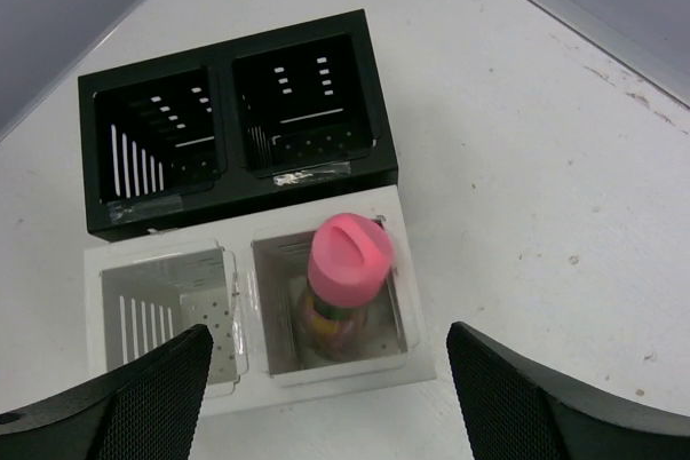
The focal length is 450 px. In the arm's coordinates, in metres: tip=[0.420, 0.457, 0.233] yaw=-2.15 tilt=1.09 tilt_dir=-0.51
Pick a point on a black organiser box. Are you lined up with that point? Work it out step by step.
Black organiser box: at (307, 93)
Where the gripper would land if lowered vertically: (363, 345)
Error right in the picture ≈ -0.033 m
Error up in the picture ≈ 0.173 m
Picture right, in the arm's axes = (cos(yaw), sin(yaw)) = (cos(-2.15), sin(-2.15)) = (-0.547, -0.837)
Picture up, in the arm's axes = (-sin(yaw), cos(yaw)) = (0.837, -0.547)
Move = error right * picture right + error up * picture up = -0.033 * (-0.547, -0.837) + 0.173 * (0.837, -0.547) = (0.163, -0.067) m
Goal = tip + move = (0.420, 0.457) + (0.163, -0.067) = (0.583, 0.390) m
Length of the move = sqrt(0.163^2 + (-0.067)^2) = 0.176 m
Lined up (within 0.02 m)? 0.176 >= 0.02, so no
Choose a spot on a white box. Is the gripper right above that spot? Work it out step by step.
White box: at (230, 276)
Where the gripper would land if lowered vertically: (363, 345)
Error right in the picture ≈ -0.065 m
Error up in the picture ≈ 0.032 m
Picture right, in the arm's axes = (cos(yaw), sin(yaw)) = (cos(-2.15), sin(-2.15)) = (-0.547, -0.837)
Picture up, in the arm's axes = (-sin(yaw), cos(yaw)) = (0.837, -0.547)
Move = error right * picture right + error up * picture up = -0.065 * (-0.547, -0.837) + 0.032 * (0.837, -0.547) = (0.062, 0.037) m
Goal = tip + move = (0.420, 0.457) + (0.062, 0.037) = (0.482, 0.494) m
Length of the move = sqrt(0.062^2 + 0.037^2) = 0.072 m
Lined up (within 0.02 m)? 0.072 >= 0.02, so no
